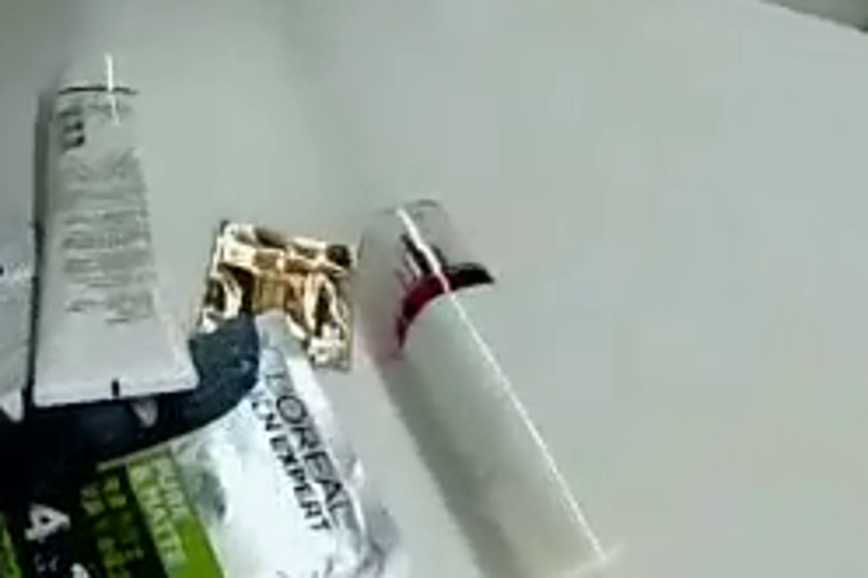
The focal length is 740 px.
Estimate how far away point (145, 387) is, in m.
0.258
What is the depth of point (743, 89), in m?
0.553
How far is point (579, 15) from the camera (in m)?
0.544
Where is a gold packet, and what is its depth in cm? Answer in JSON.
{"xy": [267, 267], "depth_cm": 31.2}
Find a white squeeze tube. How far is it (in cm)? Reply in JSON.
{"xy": [113, 345], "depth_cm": 25.9}
